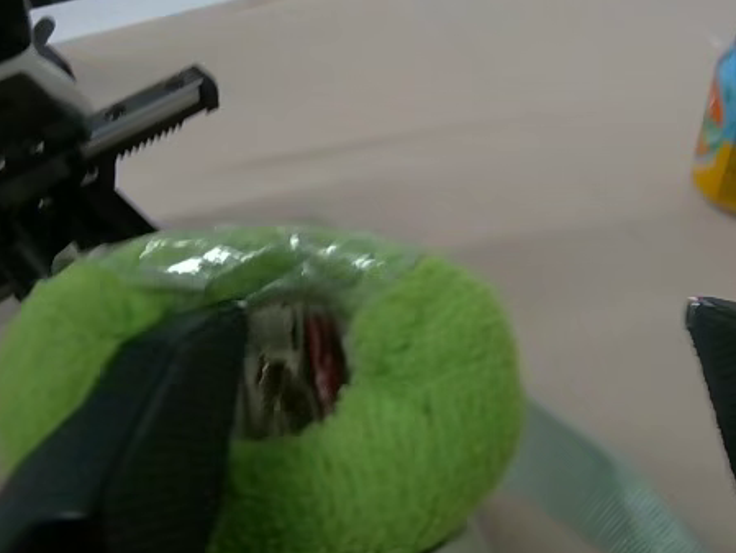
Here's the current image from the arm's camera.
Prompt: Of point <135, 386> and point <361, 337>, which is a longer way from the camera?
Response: Point <361, 337>.

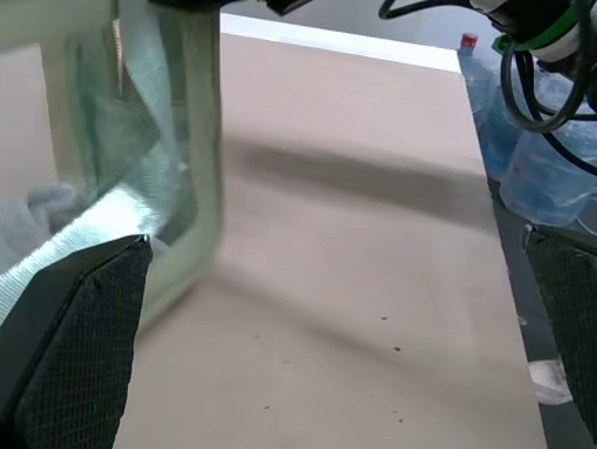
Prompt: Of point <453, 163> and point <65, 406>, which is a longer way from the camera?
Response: Point <453, 163>.

